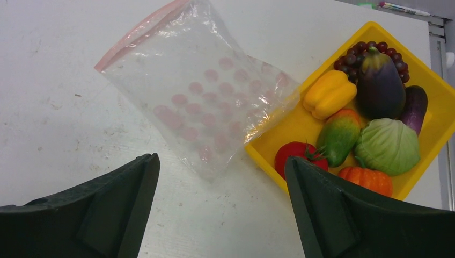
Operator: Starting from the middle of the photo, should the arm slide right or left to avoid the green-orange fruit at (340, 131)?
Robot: left
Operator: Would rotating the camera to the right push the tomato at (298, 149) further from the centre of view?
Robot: no
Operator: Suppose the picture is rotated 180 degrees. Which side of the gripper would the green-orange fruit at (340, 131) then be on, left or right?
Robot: left
